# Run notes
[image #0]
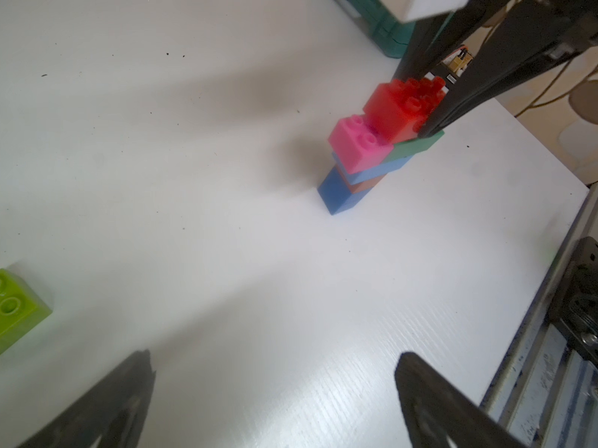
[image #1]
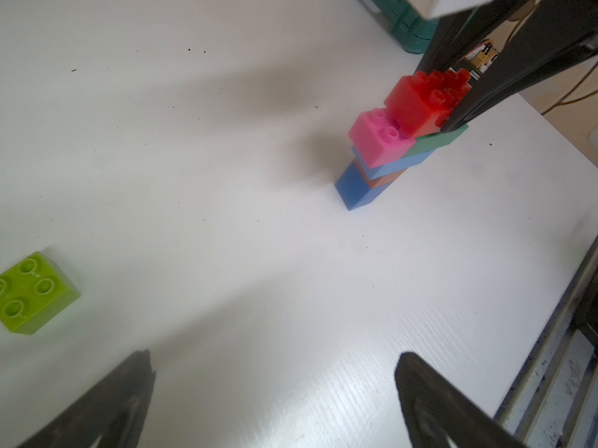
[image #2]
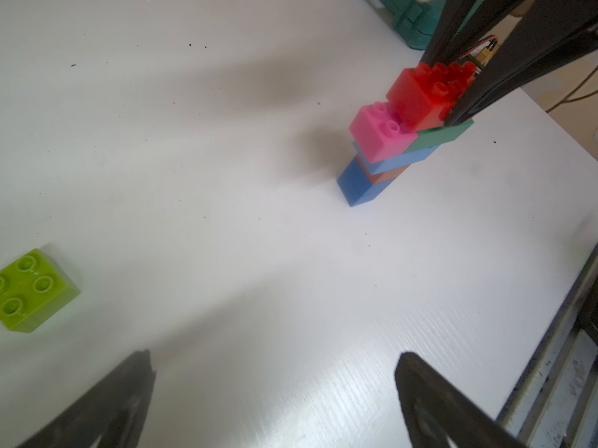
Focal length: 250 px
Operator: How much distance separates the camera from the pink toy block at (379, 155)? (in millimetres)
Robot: 183 millimeters.
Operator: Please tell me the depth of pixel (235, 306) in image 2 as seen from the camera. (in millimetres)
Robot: 179 millimeters.
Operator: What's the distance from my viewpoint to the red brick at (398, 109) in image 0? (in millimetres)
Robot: 168 millimeters.
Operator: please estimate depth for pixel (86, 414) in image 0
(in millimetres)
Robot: 59 millimeters.
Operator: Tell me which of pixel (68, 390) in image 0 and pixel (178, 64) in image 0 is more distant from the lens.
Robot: Pixel (178, 64) in image 0.
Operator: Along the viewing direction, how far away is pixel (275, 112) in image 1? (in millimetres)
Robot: 278 millimeters.
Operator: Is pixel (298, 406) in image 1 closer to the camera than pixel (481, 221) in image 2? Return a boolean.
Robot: True
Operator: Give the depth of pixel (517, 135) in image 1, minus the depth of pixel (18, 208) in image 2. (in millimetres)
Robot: 281 millimeters.
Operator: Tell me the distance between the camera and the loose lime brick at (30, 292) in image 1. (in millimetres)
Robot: 130 millimeters.
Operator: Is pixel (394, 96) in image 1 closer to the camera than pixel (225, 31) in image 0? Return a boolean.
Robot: True
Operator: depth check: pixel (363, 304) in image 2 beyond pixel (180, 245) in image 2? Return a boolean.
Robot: True
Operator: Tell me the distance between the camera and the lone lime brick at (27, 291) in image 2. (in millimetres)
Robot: 128 millimeters.
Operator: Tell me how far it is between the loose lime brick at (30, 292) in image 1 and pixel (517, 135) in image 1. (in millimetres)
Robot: 611 millimeters.
